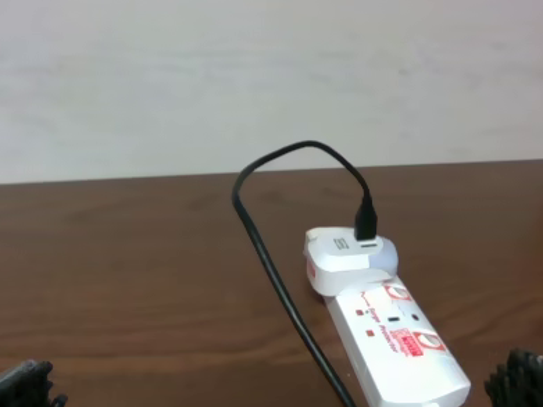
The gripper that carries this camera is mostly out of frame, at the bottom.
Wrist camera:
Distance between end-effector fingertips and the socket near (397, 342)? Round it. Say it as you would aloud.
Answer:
twenty-four centimetres
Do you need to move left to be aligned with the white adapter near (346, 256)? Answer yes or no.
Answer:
no
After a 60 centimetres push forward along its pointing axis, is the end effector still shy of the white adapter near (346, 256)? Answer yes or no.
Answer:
no
